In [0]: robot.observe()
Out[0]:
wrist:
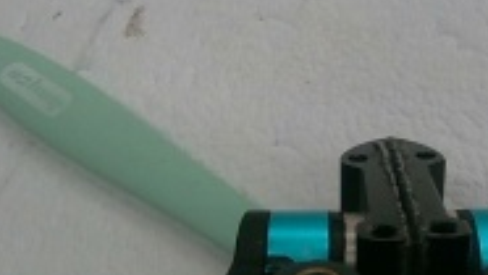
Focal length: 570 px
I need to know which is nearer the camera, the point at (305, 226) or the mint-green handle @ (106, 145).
point at (305, 226)

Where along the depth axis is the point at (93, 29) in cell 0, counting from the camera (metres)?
0.165

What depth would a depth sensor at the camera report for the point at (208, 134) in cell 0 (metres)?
0.136

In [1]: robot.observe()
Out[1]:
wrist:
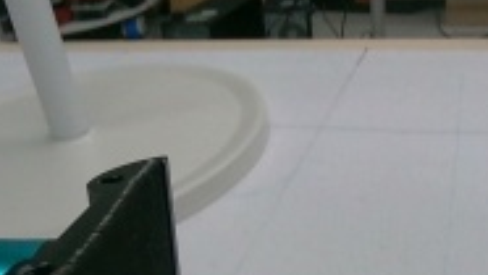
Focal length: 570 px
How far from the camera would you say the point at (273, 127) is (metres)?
0.320

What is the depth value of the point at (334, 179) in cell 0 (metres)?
0.121

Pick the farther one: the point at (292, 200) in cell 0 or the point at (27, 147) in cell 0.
point at (27, 147) in cell 0

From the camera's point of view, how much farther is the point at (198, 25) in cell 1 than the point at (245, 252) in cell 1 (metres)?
1.526

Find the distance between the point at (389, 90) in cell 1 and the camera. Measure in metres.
0.342

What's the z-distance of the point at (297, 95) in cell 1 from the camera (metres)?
0.355

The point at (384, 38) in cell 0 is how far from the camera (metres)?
0.138

